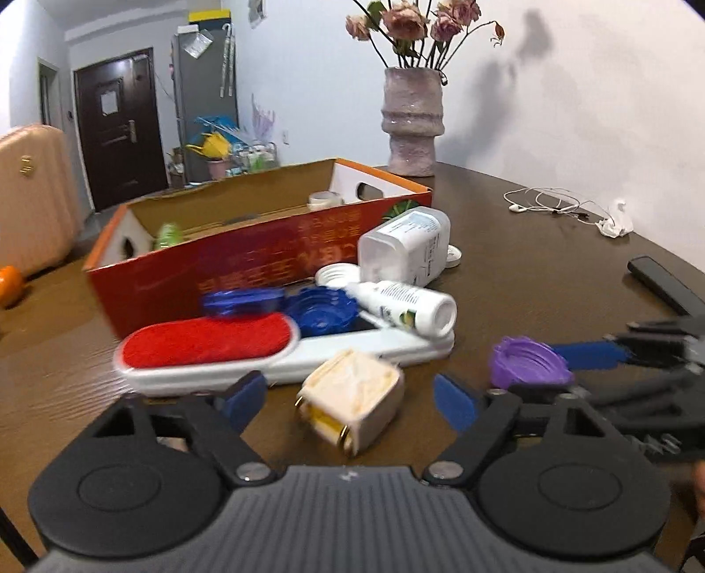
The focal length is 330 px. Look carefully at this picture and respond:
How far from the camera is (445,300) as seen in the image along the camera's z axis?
194 mm

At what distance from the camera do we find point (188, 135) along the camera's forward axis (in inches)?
94.66

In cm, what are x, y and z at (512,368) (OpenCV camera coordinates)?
(9.6, 4.4, 17.6)

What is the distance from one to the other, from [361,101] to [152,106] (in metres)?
3.884

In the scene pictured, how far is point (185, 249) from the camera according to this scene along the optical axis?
0.739ft

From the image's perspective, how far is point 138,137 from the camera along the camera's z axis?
3.362 m

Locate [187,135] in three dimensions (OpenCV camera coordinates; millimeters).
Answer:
(-1448, -1406, 2400)

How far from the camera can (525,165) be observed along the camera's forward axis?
62.5cm

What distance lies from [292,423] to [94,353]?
197 millimetres

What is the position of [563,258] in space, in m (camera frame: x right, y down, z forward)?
(0.262, -0.045, 0.344)

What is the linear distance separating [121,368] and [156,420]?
0.127 meters

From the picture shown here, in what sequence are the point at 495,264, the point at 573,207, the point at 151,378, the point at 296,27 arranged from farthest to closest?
1. the point at 296,27
2. the point at 573,207
3. the point at 495,264
4. the point at 151,378

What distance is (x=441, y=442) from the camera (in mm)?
163

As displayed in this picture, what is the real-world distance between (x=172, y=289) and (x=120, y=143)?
466.5 centimetres

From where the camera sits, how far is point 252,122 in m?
2.227

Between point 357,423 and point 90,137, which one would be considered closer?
point 357,423

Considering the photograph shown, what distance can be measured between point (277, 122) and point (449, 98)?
4.614 ft

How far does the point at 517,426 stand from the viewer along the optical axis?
3.28 inches

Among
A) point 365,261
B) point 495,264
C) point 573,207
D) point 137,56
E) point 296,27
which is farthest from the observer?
point 137,56

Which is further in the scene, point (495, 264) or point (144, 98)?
point (144, 98)

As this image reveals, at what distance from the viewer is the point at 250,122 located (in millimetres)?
2269

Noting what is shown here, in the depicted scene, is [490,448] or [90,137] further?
[90,137]

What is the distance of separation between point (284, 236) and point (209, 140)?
2.570m
